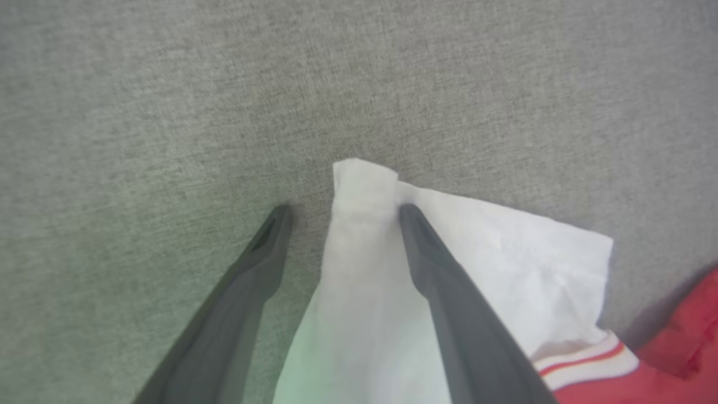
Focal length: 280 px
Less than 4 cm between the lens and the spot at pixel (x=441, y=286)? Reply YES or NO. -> NO.
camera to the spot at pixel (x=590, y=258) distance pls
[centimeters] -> 11.9 cm.
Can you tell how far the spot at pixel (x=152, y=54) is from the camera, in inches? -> 3.2 in.
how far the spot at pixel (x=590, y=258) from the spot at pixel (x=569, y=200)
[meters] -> 0.031 m.
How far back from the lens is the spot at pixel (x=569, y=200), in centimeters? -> 11.3 cm.
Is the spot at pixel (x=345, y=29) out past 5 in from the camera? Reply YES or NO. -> NO.
